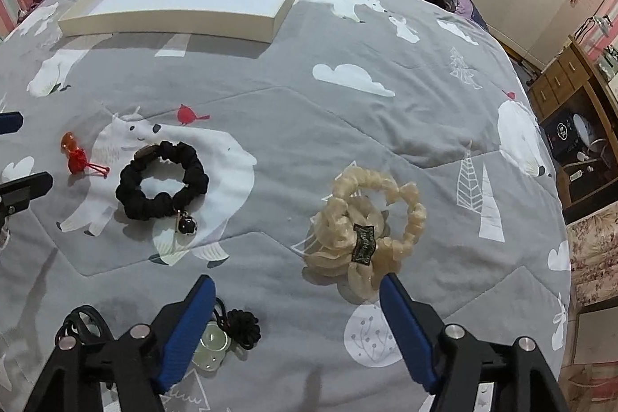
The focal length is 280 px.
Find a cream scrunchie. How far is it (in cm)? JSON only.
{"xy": [345, 210], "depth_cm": 16.5}
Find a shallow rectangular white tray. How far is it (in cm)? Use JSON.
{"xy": [122, 3], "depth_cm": 26.9}
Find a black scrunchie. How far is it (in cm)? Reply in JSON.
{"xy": [137, 206], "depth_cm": 16.3}
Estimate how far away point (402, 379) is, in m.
0.155
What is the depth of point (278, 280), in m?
0.173
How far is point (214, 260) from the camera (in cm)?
17.3
